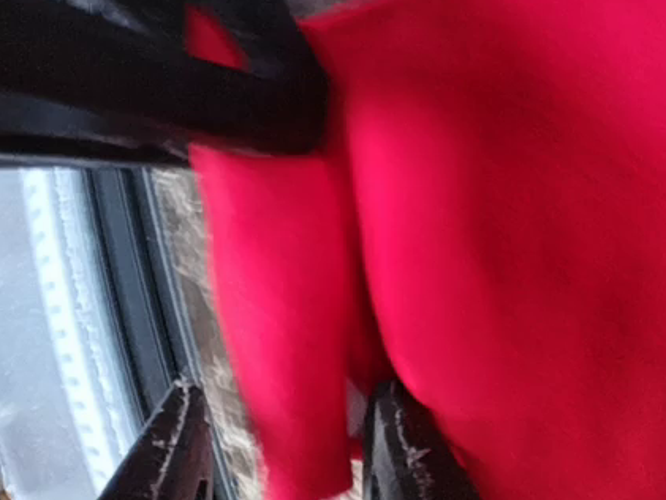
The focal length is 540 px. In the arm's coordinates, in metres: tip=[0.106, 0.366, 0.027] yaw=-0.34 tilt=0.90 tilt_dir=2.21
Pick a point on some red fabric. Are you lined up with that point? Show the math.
Red fabric: pixel (549, 209)
Going straight down, the gripper lands at: (293, 413)
Error right in the image ≈ 0.031 m
Error up in the image ≈ 0.033 m
Image right, in the arm's axes = (cos(yaw), sin(yaw)) = (cos(-0.34), sin(-0.34)) = (0.943, -0.333)
Image up, in the arm's axes = (-sin(yaw), cos(yaw)) = (0.333, 0.943)
Move = error right × image right + error up × image up = 0.031 × (0.943, -0.333) + 0.033 × (0.333, 0.943) = (0.040, 0.021) m
New position = tip + move = (0.106, 0.366) + (0.040, 0.021) = (0.146, 0.387) m
Distance to move = √(0.040² + 0.021²) = 0.045 m
Lined up (within 0.02 m)? 0.045 ≥ 0.02, so no
